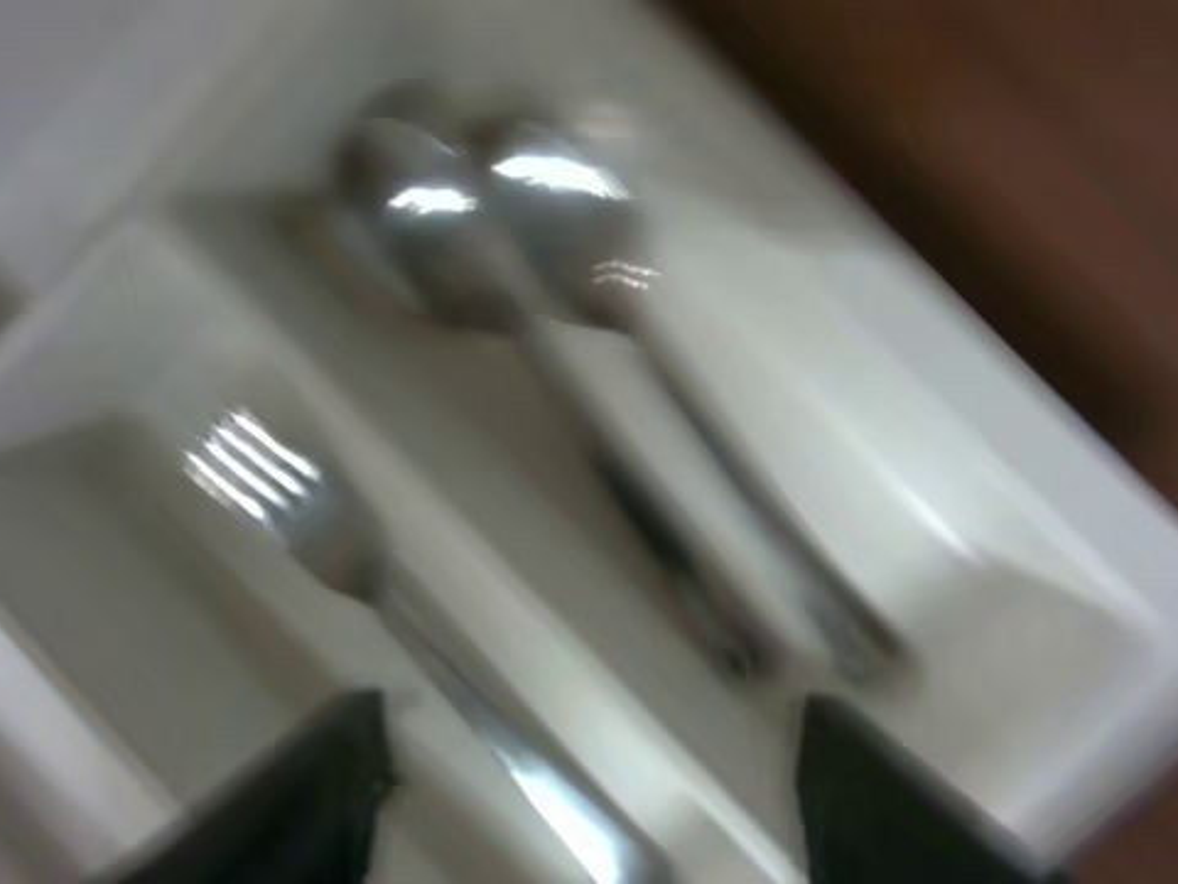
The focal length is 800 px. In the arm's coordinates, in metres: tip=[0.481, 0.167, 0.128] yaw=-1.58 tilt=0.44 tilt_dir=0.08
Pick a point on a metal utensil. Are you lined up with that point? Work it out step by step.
Metal utensil: at (276, 482)
Spot straight below the gripper: (601, 568)
Offset right in the picture: about -0.094 m
Offset up in the picture: about 0.022 m
Picture right, in the arm's axes = (cos(yaw), sin(yaw)) = (cos(-1.58), sin(-1.58)) = (-0.009, -1.000)
Picture up, in the arm's axes = (-sin(yaw), cos(yaw)) = (1.000, -0.009)
Move = offset right * picture right + offset up * picture up = -0.094 * (-0.009, -1.000) + 0.022 * (1.000, -0.009) = (0.023, 0.094) m
Goal = tip + move = (0.481, 0.167) + (0.023, 0.094) = (0.504, 0.261) m
Length of the move = sqrt(0.023^2 + 0.094^2) = 0.097 m
Lined up (within 0.02 m)? 0.097 >= 0.02, so no
